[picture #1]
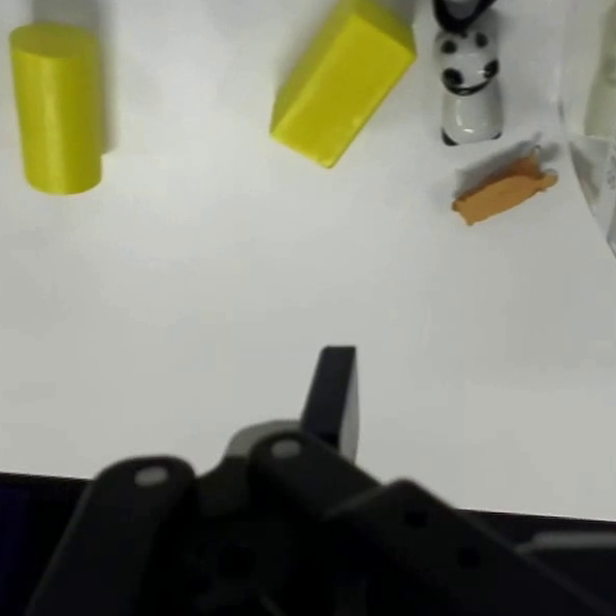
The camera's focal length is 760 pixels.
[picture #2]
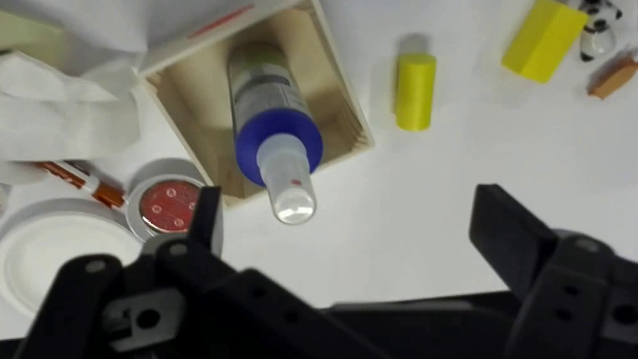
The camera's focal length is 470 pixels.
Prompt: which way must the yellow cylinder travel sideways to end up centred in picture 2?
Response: left

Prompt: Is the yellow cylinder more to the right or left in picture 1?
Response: left

